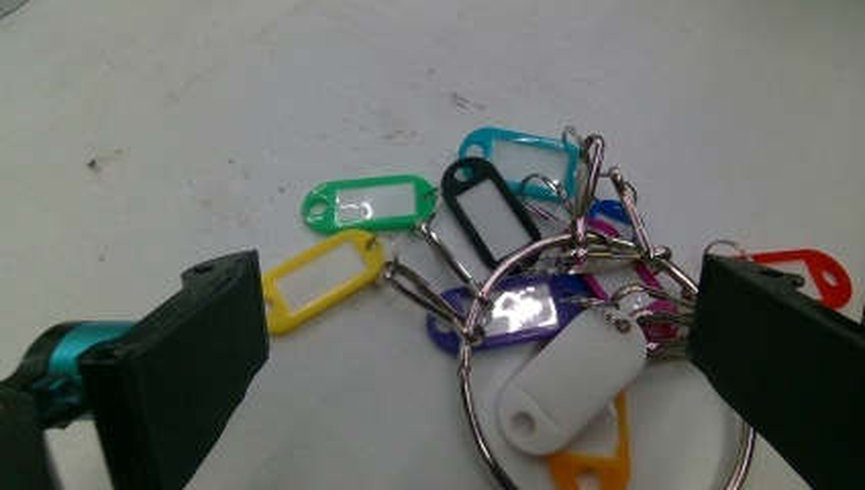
(1) how far away is the white tag @ <572, 378> from the camera in this shot
[m] Roughly is fine.
Solution: 0.12
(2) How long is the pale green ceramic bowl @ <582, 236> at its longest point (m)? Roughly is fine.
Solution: not in view
(3) Give the pixel coordinates of a teal tag.
Solution: <517, 154>
